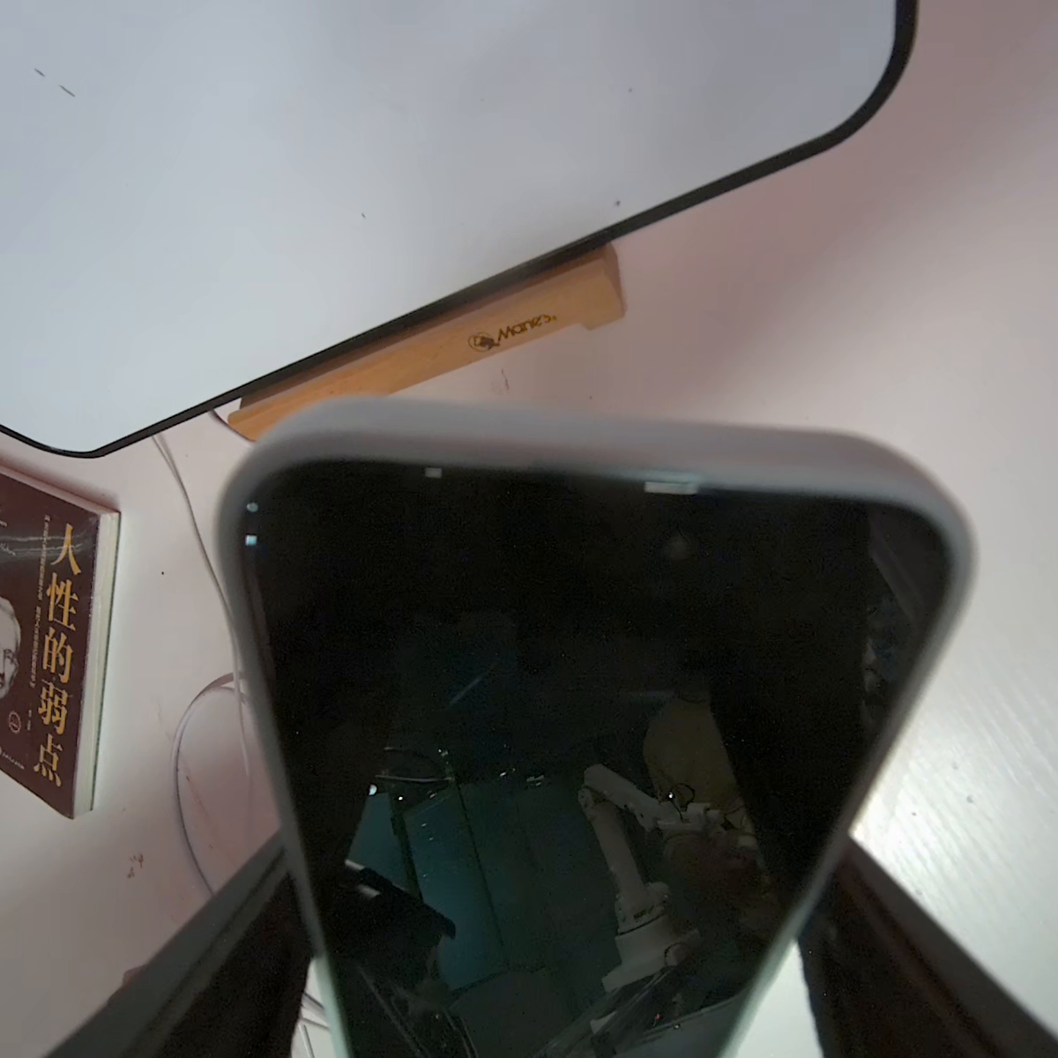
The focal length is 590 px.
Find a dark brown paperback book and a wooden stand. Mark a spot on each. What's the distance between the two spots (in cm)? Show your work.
Dark brown paperback book: at (43, 538), depth ≈ 41.6 cm
Wooden stand: at (578, 292), depth ≈ 21.8 cm
Gap across the image ≈ 37.6 cm
Depth gap = 41.6 - 21.8 = 19.8 cm
Straight-line distance = sqrt(gap across the image^2 + depth gap^2) = sqrt(37.6^2 + 19.8^2) = 42.5 cm
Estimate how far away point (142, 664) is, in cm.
40.3
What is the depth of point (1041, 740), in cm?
21.9
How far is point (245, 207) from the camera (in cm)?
20.4
